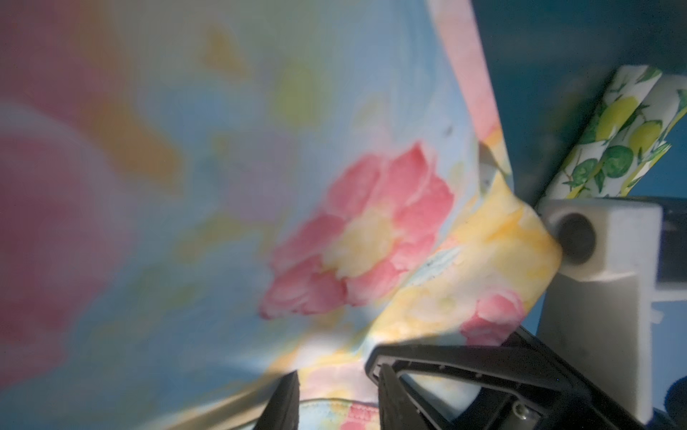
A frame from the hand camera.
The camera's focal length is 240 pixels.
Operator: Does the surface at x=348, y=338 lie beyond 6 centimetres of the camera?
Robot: yep
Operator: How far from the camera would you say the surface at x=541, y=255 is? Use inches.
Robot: 4 inches
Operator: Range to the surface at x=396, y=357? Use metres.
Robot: 0.12 metres
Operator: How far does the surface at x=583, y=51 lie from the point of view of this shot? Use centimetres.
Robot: 12 centimetres
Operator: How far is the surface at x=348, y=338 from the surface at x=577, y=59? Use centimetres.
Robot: 17 centimetres
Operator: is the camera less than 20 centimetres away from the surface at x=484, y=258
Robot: yep
